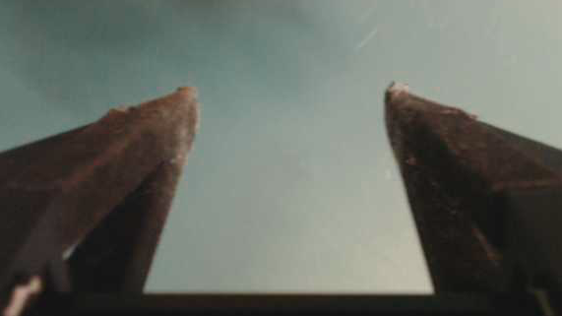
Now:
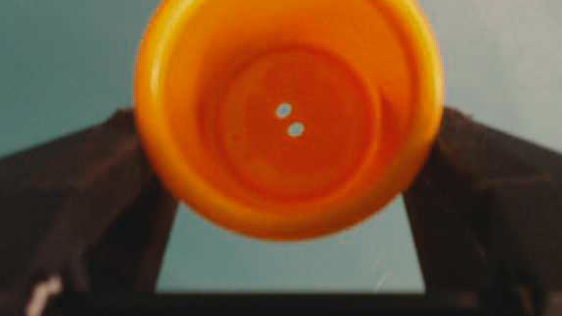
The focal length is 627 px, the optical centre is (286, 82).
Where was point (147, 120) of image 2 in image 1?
moved
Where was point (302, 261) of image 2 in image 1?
[259, 19]
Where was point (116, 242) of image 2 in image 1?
on the gripper
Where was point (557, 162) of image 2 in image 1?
on the gripper
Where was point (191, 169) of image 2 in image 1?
moved
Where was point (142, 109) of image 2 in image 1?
moved
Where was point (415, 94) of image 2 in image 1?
moved
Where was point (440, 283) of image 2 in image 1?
on the gripper
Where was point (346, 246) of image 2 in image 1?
[320, 11]
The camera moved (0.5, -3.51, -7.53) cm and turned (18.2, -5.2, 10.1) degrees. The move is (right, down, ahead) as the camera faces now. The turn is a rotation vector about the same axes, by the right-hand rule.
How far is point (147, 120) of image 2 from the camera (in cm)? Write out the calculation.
Same point in image 1: it moved, so can't triangulate
Depth by eye ≈ 11.8 cm
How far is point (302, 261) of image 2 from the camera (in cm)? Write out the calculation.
Same point in image 1: (259, 19)
Lens distortion: small
Corrected for the turn = (259, 19) rotated by (-18.2, 5.2, -10.1) degrees = (323, 220)
Disparity in y = 220 − 261 = -41 px
Pixels from centre = 220 − 82 = 138 px
Depth = (focal length × move down − pixels from centre × move ahead) ÷ disparity = (627 × (-3.51) − 138 × (-7.53)) ÷ (-41) = (-2200.77 − (-1039.14)) ÷ (-41) = -1161.63 ÷ (-41) = 28.3 cm
